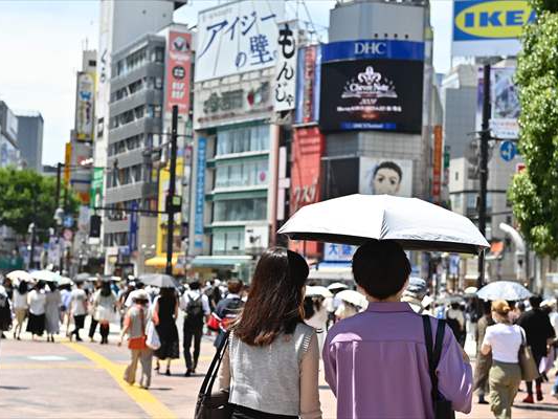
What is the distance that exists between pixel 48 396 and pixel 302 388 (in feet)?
35.1

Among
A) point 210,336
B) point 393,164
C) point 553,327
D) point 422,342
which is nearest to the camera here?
point 422,342

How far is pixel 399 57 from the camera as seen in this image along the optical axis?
234 ft

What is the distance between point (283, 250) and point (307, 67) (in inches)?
2780

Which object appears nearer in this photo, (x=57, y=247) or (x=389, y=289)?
(x=389, y=289)

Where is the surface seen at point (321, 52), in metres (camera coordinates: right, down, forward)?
(2.71, -9.90, 73.95)

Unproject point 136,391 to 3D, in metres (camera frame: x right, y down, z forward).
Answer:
(-2.04, 2.60, 16.74)

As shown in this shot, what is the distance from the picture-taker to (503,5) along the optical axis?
59296 millimetres

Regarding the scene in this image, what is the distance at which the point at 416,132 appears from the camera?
72472mm

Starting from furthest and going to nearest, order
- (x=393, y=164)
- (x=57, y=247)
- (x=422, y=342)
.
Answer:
(x=393, y=164) > (x=57, y=247) > (x=422, y=342)

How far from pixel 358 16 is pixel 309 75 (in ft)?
17.3

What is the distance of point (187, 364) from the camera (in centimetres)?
1973

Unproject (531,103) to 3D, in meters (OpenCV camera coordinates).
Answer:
(4.36, -1.84, 20.22)

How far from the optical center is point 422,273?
73599 millimetres

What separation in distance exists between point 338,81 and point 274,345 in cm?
6770

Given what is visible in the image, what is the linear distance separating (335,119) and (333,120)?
0.51 feet

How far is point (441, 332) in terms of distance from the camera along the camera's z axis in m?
4.92

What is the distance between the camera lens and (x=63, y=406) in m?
14.3

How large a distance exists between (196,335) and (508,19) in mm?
43072

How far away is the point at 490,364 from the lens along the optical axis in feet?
54.0

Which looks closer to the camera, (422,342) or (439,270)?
(422,342)

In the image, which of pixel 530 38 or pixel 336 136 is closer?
pixel 530 38

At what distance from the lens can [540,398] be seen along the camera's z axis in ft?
59.0
